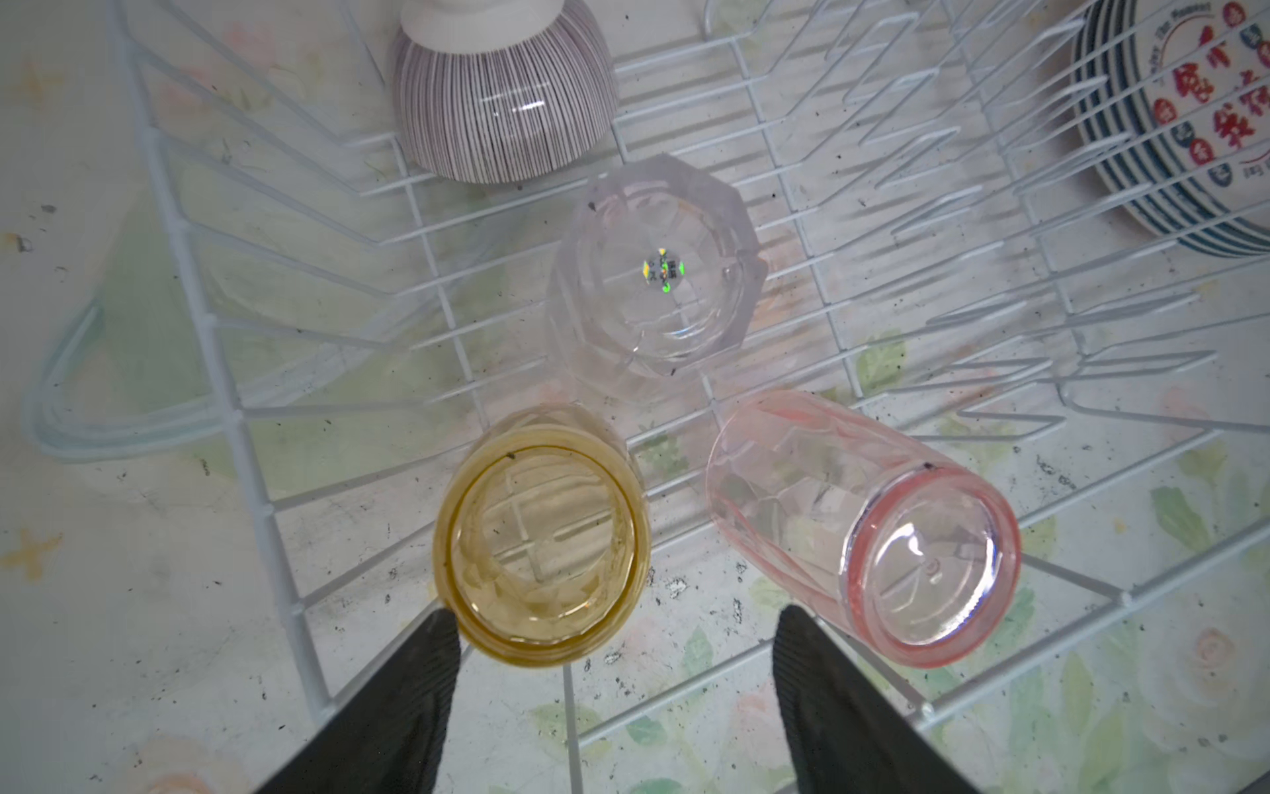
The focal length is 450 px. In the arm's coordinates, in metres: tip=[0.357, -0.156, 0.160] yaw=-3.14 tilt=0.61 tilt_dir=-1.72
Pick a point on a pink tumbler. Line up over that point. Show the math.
Pink tumbler: at (858, 523)
Where the gripper would land: (600, 581)
Error right in the image ≈ 0.080 m
Error up in the image ≈ 0.016 m
Image right, in the arm's axes = (cos(yaw), sin(yaw)) = (cos(-3.14), sin(-3.14)) = (-1.000, -0.002)
Image up, in the arm's axes = (-sin(yaw), cos(yaw)) = (0.002, -1.000)
Move = error right × image right + error up × image up = 0.080 × (-1.000, -0.002) + 0.016 × (0.002, -1.000) = (-0.080, -0.016) m
Target = tip + move = (0.357, -0.156) + (-0.080, -0.016) = (0.277, -0.172) m
Length of the move = √((-0.080)² + (-0.016)²) = 0.082 m
Lined up before the move (within 0.02 m)? 0.082 ≥ 0.02, so no
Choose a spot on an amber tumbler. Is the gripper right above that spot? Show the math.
Amber tumbler: at (543, 536)
Where the gripper would land: (600, 581)
Error right in the image ≈ -0.022 m
Error up in the image ≈ -0.006 m, ignoring height (the point only appears above the landing spot because of the viewpoint)
Image right, in the arm's axes = (cos(yaw), sin(yaw)) = (cos(-3.14), sin(-3.14)) = (-1.000, -0.002)
Image up, in the arm's axes = (-sin(yaw), cos(yaw)) = (0.002, -1.000)
Move = error right × image right + error up × image up = -0.022 × (-1.000, -0.002) + (-0.006) × (0.002, -1.000) = (0.022, 0.006) m
Target = tip + move = (0.357, -0.156) + (0.022, 0.006) = (0.379, -0.150) m
Length of the move = √(0.022² + 0.006²) = 0.023 m
Lined up (within 0.02 m)? 0.023 ≥ 0.02, so no
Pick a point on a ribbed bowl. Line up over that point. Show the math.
Ribbed bowl: at (505, 103)
Where the gripper would land: (600, 581)
Error right in the image ≈ -0.038 m
Error up in the image ≈ 0.167 m
Image right, in the arm's axes = (cos(yaw), sin(yaw)) = (cos(-3.14), sin(-3.14)) = (-1.000, -0.002)
Image up, in the arm's axes = (-sin(yaw), cos(yaw)) = (0.002, -1.000)
Move = error right × image right + error up × image up = -0.038 × (-1.000, -0.002) + 0.167 × (0.002, -1.000) = (0.038, -0.167) m
Target = tip + move = (0.357, -0.156) + (0.038, -0.167) = (0.395, -0.323) m
Length of the move = √(0.038² + (-0.167)²) = 0.171 m
Lined up before the move (within 0.02 m)? 0.171 ≥ 0.02, so no
